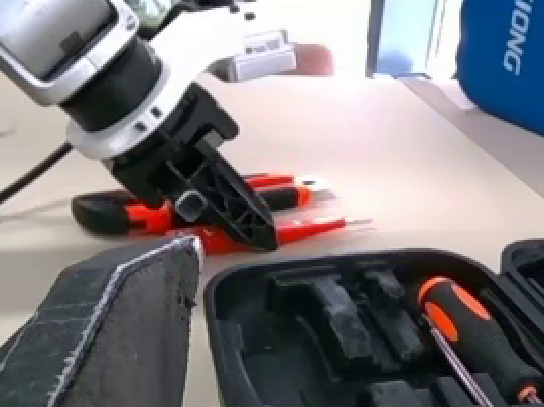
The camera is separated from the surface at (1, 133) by 56.1 cm.
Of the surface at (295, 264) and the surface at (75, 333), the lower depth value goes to the surface at (75, 333).
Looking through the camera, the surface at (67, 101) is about 37.8 cm away.
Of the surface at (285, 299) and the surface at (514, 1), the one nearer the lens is the surface at (285, 299).
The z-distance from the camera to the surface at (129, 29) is 36.8 cm.
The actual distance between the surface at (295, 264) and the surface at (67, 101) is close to 12.7 cm.
